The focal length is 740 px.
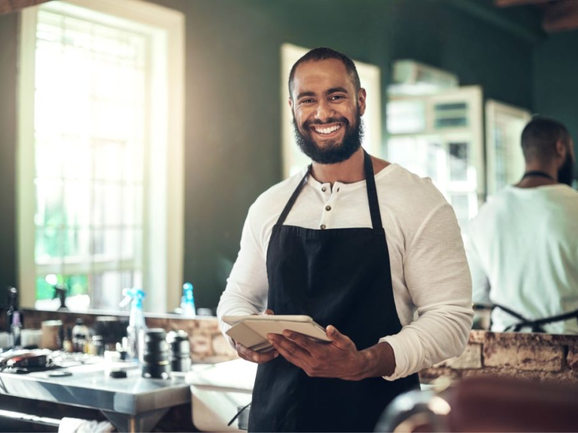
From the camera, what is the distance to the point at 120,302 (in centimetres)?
336

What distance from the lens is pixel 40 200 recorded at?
137 inches

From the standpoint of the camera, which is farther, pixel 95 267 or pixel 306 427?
pixel 95 267

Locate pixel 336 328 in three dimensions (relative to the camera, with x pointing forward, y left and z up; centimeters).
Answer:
(192, -12, -29)

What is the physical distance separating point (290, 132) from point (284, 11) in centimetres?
49

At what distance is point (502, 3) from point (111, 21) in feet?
5.76

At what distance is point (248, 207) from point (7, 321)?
140 cm

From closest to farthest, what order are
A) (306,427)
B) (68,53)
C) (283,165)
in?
1. (306,427)
2. (283,165)
3. (68,53)

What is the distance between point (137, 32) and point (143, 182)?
2.22 ft

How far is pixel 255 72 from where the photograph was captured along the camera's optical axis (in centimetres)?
302

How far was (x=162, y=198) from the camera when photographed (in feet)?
10.7

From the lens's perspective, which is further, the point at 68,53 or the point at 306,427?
the point at 68,53

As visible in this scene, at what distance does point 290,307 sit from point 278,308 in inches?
1.8

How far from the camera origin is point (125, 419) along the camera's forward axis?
247 cm

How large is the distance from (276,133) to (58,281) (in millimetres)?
1332

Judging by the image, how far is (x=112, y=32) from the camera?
11.1 feet

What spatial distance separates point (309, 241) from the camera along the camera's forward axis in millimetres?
2052

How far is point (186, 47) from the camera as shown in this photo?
319 centimetres

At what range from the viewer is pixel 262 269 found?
2.27 meters

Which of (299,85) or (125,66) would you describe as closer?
(299,85)

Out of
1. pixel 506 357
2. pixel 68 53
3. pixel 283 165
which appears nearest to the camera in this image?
pixel 506 357

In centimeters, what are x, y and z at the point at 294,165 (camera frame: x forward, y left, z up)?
(289, -2, 20)

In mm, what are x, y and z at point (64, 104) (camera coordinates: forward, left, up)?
(3495, 1061, 528)
